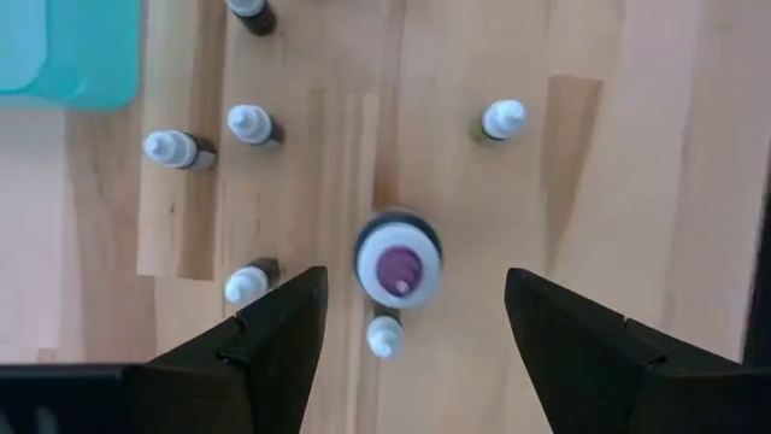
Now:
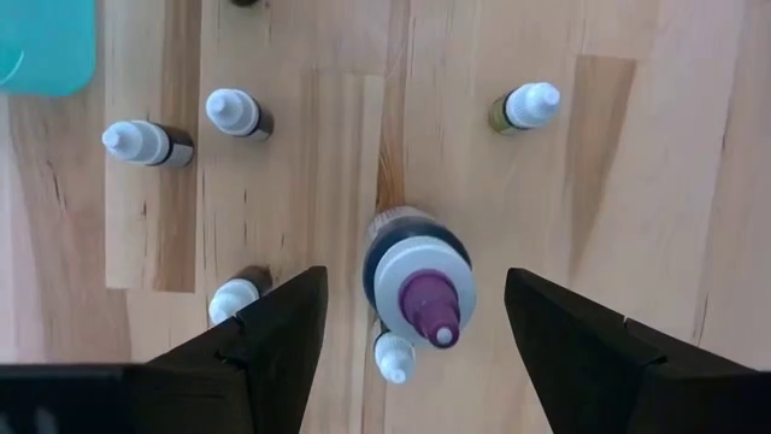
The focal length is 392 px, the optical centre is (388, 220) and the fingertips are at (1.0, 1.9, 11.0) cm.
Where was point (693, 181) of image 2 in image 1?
[657, 189]
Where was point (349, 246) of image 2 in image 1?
[348, 240]
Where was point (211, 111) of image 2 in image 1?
[232, 123]
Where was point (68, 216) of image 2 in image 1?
[108, 213]
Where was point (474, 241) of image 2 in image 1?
[454, 237]
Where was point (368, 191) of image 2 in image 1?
[365, 192]
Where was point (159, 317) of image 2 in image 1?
[182, 302]
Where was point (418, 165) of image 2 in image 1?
[409, 170]
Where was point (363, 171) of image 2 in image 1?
[360, 175]
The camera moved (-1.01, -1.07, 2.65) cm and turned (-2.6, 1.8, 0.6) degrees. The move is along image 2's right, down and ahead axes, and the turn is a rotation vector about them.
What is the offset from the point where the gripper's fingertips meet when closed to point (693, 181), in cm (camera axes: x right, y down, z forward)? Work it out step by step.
Same point in image 1: (657, 189)
Lens distortion: small
Corrected for the turn = (657, 189) rotated by (2.6, -1.8, -0.6) degrees = (640, 169)
Shift in x = 640 - 693 = -53 px
Pixels from centre = 640 - 388 = 252 px
Depth = (focal length * move right - pixels from centre * move ahead) / shift = (392 * (-1.01) - 252 * 2.65) / (-53) = (-395.92 - 667.8) / (-53) = -1063.72 / (-53) = 20.1 cm
Right of the camera: about 15.9 cm
Down from the camera: about -2.0 cm
Offset = (right, down, depth) - fingertips = (15.9, -2.0, 20.1) - (1.0, 1.9, 11.0) = (14.9, -3.9, 9.1) cm
Would the fingertips close on that exact spot? no
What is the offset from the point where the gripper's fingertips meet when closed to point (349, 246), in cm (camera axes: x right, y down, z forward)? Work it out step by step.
Same point in image 1: (348, 240)
Lens distortion: small
Corrected for the turn = (348, 240) rotated by (2.6, -1.8, -0.6) degrees = (336, 223)
Shift in y = 223 - 246 = -23 px
Pixels from centre = 223 - 220 = 3 px
Depth = (focal length * move down - pixels from centre * move ahead) / shift = (392 * (-1.07) - 3 * 2.65) / (-23) = (-419.44 - 7.95) / (-23) = -427.39 / (-23) = 18.6 cm
Right of the camera = (x - centre x) * depth / focal length = (349 - 388) * 18.6 / 392 = -1.9 cm
Down from the camera = (y - centre y) * depth / focal length = (246 - 220) * 18.6 / 392 = 1.2 cm
Offset = (right, down, depth) - fingertips = (-1.9, 1.2, 18.6) - (1.0, 1.9, 11.0) = (-2.9, -0.7, 7.6) cm
Would the fingertips close on that exact spot? no
